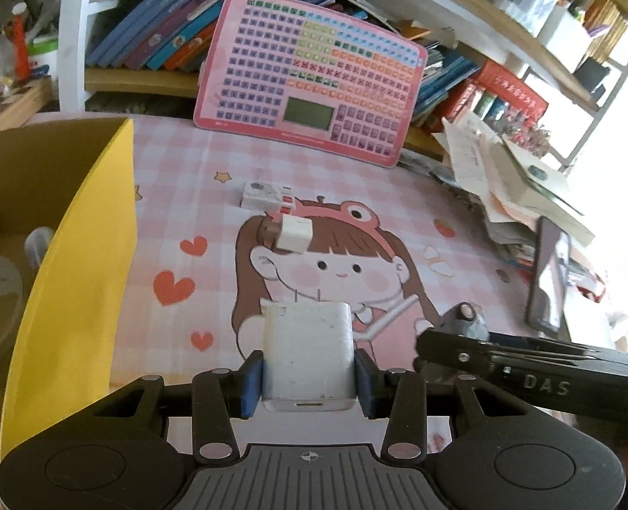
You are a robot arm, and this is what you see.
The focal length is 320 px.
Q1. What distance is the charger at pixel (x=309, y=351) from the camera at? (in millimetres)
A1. about 137 millimetres

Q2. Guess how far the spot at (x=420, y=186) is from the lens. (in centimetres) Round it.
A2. about 50 centimetres

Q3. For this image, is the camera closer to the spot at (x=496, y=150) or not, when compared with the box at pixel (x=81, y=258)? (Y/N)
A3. N

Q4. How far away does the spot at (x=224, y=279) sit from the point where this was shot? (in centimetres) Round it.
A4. about 26 centimetres

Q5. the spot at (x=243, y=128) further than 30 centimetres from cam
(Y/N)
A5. Y

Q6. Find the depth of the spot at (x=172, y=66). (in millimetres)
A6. about 424 millimetres

